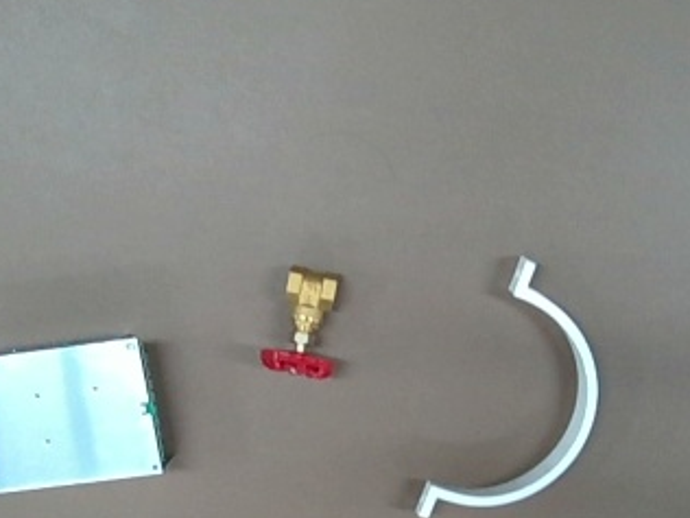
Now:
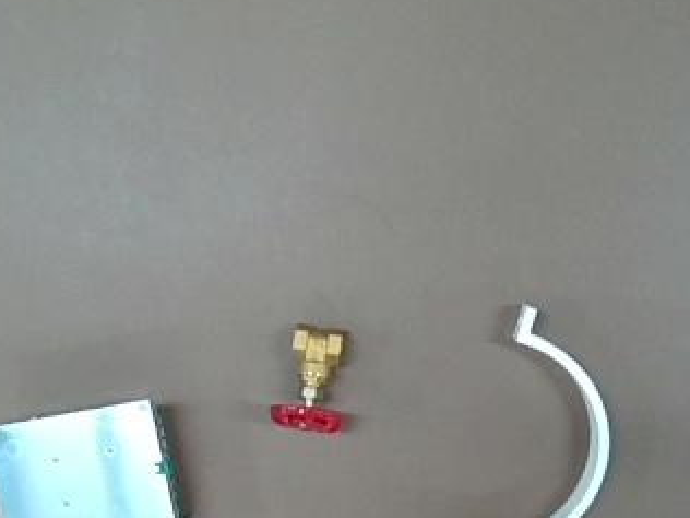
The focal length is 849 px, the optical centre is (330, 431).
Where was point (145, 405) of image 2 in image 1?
[131, 344]
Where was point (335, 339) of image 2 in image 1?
[329, 284]
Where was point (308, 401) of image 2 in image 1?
[300, 346]
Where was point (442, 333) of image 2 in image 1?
[437, 281]
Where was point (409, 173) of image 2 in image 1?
[414, 114]
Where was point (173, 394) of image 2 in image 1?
[160, 331]
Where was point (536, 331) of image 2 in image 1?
[533, 285]
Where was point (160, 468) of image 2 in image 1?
[146, 409]
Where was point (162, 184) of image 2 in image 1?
[154, 110]
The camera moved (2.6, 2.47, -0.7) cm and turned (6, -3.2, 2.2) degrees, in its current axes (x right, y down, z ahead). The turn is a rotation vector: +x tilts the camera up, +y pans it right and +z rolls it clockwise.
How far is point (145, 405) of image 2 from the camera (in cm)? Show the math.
Same point in image 1: (131, 344)
Lens distortion: small
With the camera's turn undone = (131, 344) rotated by (-6, 3.2, -2.2) degrees = (180, 440)
Shift in x = 180 - 145 = 35 px
Pixels from centre = 180 - 330 = -150 px
Depth = (focal length * move right - pixels from centre * move ahead) / shift = (849 * 2.6 - (-150) * (-0.7)) / 35 = (2207.4 - 105) / 35 = 2102.4 / 35 = 60.1 cm
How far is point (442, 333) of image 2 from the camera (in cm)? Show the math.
Same point in image 1: (437, 281)
Lens distortion: small
With the camera's turn undone = (437, 281) rotated by (-6, 3.2, -2.2) degrees = (480, 366)
Shift in x = 480 - 442 = 38 px
Pixels from centre = 480 - 330 = 150 px
Depth = (focal length * move right - pixels from centre * move ahead) / shift = (849 * 2.6 - 150 * (-0.7)) / 38 = (2207.4 - (-105)) / 38 = 2312.4 / 38 = 60.9 cm
